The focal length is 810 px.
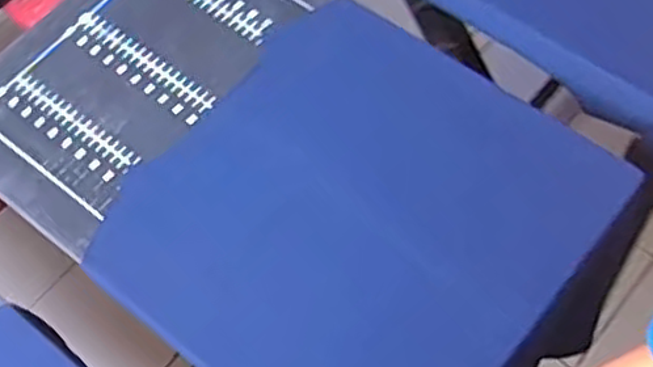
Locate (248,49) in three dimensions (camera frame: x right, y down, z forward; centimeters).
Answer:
(-8.5, -14.3, 87.5)

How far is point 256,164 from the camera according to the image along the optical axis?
808mm

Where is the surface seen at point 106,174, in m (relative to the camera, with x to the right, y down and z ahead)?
(-0.221, -0.009, 0.795)

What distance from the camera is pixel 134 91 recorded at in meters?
0.85

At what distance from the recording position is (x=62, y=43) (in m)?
0.89

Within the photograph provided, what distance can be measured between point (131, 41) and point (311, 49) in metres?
0.20

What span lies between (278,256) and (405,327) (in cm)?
13.9

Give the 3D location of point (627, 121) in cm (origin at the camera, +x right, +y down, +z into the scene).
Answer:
(31.8, -6.5, 89.7)

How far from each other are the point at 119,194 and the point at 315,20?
0.28 m

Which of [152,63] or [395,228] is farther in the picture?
[152,63]

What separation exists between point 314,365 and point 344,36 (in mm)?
344

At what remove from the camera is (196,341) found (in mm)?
716

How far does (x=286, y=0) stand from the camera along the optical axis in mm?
908

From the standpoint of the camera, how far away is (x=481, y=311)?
730 millimetres

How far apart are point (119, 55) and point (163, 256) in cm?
24.5

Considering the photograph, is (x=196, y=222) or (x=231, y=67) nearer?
(x=196, y=222)

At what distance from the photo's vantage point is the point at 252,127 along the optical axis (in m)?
0.82

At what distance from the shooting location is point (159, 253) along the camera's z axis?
76.1cm

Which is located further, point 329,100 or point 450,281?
point 329,100

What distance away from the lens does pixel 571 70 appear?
2.916 ft

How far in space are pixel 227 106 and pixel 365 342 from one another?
0.28 metres
